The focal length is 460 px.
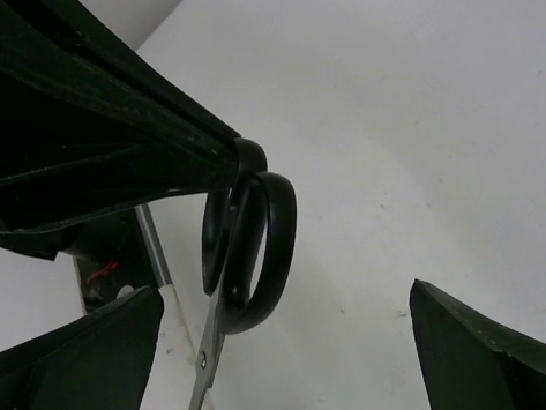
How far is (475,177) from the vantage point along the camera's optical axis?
32.0 cm

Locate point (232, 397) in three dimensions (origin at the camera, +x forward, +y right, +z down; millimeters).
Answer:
(373, -34, 161)

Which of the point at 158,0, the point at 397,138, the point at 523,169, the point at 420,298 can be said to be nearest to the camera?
the point at 420,298

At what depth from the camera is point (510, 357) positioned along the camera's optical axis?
3.16 inches

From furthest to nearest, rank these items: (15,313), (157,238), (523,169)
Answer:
(15,313) → (157,238) → (523,169)

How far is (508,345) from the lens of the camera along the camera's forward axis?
8.6cm

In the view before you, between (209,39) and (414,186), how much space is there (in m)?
0.352

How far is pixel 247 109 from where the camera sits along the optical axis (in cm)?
49.2

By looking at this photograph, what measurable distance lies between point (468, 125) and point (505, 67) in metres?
0.051

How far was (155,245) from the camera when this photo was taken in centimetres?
49.6

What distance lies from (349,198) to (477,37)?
0.533 ft

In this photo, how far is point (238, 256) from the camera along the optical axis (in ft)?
0.487

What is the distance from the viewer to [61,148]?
0.145m

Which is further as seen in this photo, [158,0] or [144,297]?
[158,0]

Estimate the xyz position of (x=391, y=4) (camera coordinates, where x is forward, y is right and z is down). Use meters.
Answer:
(0.425, 0.110, -0.185)

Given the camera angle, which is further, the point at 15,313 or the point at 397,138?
the point at 15,313

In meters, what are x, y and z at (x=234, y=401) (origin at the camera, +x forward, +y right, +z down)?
(0.370, -0.032, 0.163)

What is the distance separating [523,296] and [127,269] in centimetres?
38.9

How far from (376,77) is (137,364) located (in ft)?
1.129

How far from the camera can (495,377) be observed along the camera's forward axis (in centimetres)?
8.0

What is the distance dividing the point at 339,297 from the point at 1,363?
285mm

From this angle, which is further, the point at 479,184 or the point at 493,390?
the point at 479,184

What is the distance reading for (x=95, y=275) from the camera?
0.531 metres
